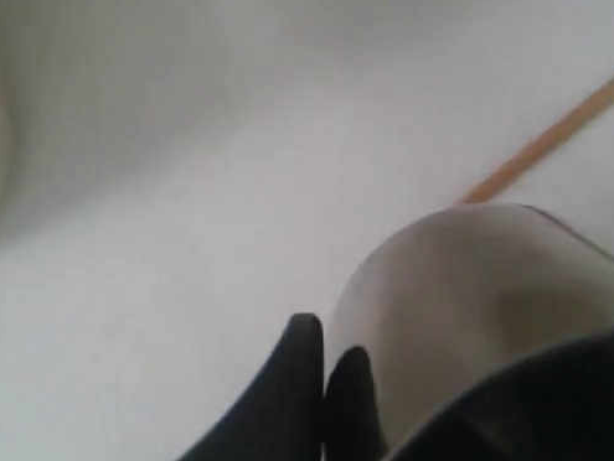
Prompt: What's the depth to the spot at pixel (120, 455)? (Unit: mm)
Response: 214 millimetres

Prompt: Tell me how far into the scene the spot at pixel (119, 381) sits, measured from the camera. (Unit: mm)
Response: 218 millimetres

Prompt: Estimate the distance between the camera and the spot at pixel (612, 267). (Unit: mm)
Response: 228 millimetres

